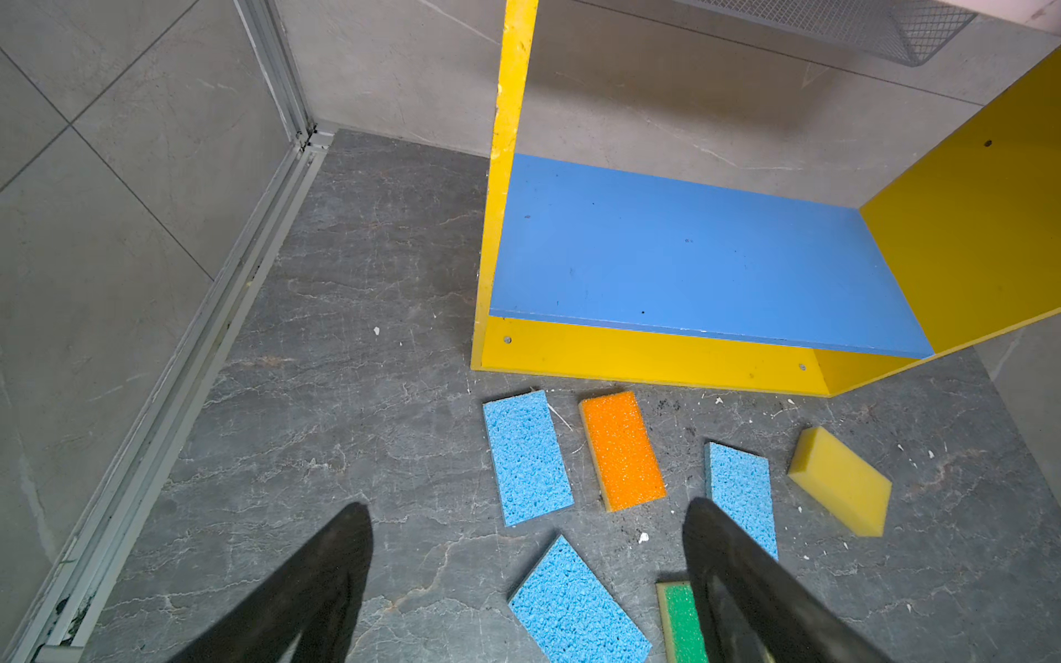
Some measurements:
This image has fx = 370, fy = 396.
Query: If I poke the left side of the orange sponge @ <620, 447>, as seen in the image, does it move closer to the thick yellow sponge @ <830, 473>?
Result: yes
Query: Suppose the thick yellow sponge @ <830, 473> got nudged directly toward the orange sponge @ <620, 447>. Would it move to the right or left in the image?
Result: left
Query: Sorting detections by x descending, would the light blue sponge @ <738, 471> come before or after an object sitting exactly at the image centre?
Result: before
Query: Would you be wrong to say the light blue sponge @ <738, 471> is in neither the centre nor the left of the picture?
Result: no
Query: Scanning this photo from bottom to top, which of the scourer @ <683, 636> or the orange sponge @ <620, 447> do you reach last?
Result: the orange sponge
